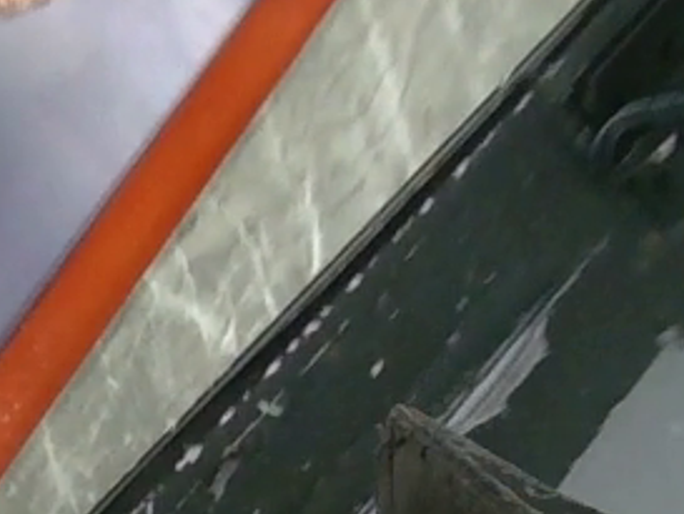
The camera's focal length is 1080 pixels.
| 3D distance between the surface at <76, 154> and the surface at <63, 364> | 6.1 cm |
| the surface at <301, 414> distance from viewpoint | 35.7 cm |
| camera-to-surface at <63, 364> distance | 29.2 cm |
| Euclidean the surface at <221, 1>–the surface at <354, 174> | 7.6 cm |
